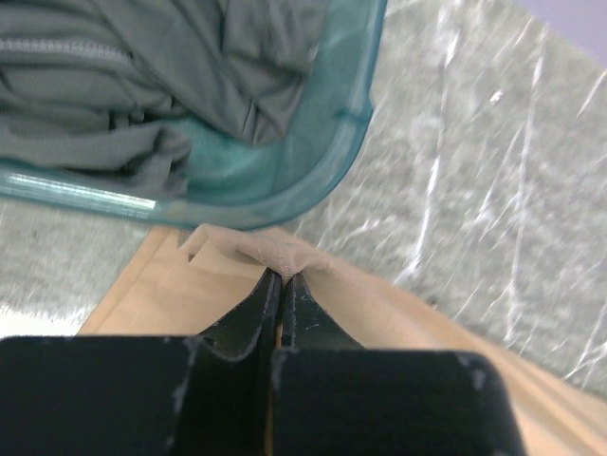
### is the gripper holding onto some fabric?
Yes, its jaws are pinching a piece of fabric.

### What's the depth of the spot at column 416, row 57 in this frame (centimeters)? Digits only.
30.5

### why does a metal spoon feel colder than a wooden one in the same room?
Metal conducts heat away from your hand faster than wood does.

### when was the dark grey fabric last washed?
can't tell from a photo

### Depth-wise, which is further back, the cloth at column 275, row 253 or the spot at column 32, row 50?
spot at column 32, row 50

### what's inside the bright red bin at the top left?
bin is teal, not red; it holds dark grey fabric

